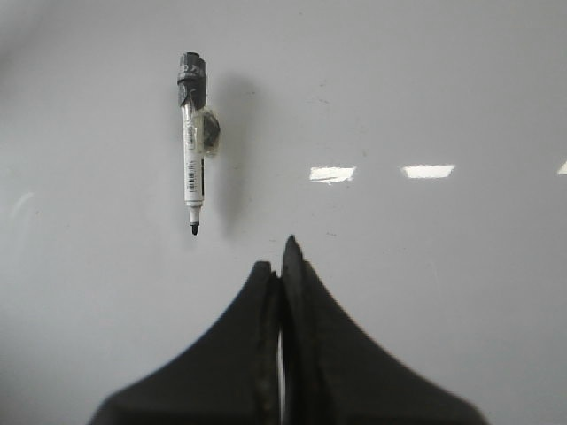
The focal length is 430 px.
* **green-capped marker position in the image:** No green-capped marker in view
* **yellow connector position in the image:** No yellow connector in view
* **dist point <465, 171> to the uncapped marker near <192, 142>:** 21.1cm
